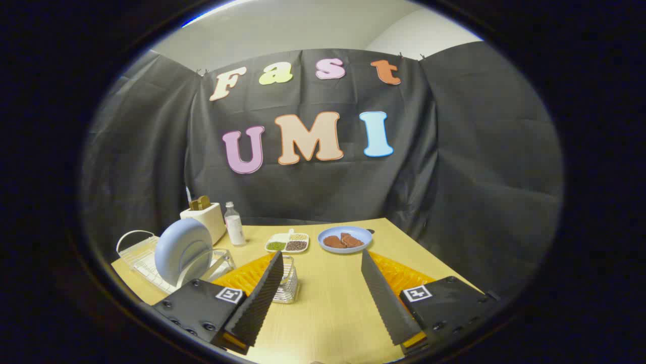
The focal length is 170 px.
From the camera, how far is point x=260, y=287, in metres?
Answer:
0.079 m
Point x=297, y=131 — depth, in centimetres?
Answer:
86.8 cm
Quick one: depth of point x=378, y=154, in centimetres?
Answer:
87.6 cm
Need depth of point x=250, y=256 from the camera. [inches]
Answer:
19.3 in
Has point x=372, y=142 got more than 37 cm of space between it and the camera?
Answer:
yes
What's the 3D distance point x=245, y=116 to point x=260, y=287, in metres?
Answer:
1.062 m
